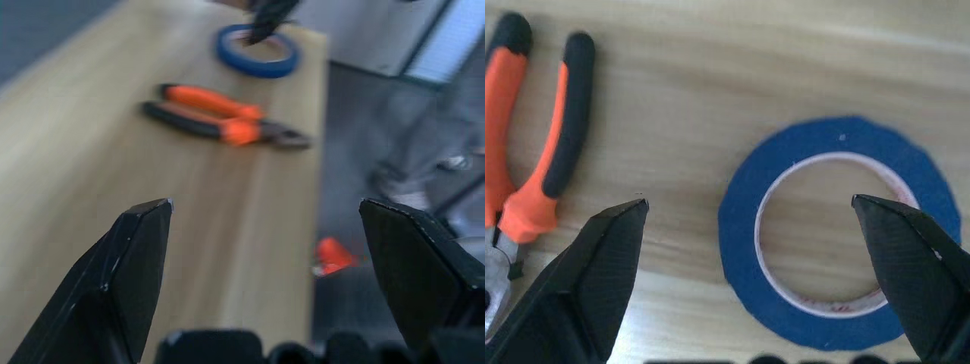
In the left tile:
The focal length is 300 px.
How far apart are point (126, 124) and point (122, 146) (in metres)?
0.029

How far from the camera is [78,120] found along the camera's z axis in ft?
0.878

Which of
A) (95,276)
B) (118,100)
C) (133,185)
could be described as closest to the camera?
(95,276)

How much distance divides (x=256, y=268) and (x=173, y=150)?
0.126 meters

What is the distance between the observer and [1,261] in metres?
0.186

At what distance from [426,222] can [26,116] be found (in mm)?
308

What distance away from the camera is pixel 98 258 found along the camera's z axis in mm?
66

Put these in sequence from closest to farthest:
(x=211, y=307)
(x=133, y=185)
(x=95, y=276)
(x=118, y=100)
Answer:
(x=95, y=276) < (x=211, y=307) < (x=133, y=185) < (x=118, y=100)

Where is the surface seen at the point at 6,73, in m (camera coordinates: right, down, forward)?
(-0.217, -0.101, 0.271)

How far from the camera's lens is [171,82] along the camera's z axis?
12.73 inches

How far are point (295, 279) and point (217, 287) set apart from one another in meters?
0.055

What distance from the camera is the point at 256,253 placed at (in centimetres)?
21.7

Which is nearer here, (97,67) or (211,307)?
(211,307)

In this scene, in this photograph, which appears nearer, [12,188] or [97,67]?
[12,188]

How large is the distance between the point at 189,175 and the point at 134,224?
17.7cm

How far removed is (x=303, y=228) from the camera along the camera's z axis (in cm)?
23.7

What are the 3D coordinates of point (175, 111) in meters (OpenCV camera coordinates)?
(-0.062, -0.066, 0.276)

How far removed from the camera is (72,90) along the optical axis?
29.0 cm

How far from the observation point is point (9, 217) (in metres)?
0.203

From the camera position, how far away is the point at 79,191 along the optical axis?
0.739ft

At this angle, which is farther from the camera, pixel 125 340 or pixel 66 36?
pixel 66 36

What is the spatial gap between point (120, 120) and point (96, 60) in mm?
102

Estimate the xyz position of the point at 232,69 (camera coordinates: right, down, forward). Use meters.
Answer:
(-0.012, -0.137, 0.360)
